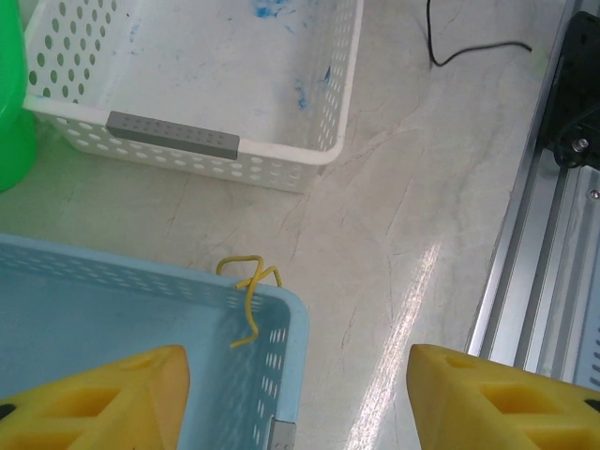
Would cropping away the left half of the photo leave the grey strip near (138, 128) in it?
no
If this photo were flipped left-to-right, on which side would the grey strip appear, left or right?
right
